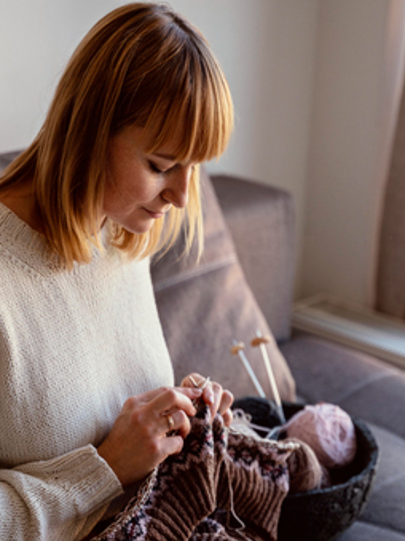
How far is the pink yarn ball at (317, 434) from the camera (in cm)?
122.5
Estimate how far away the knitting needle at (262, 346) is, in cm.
129.1
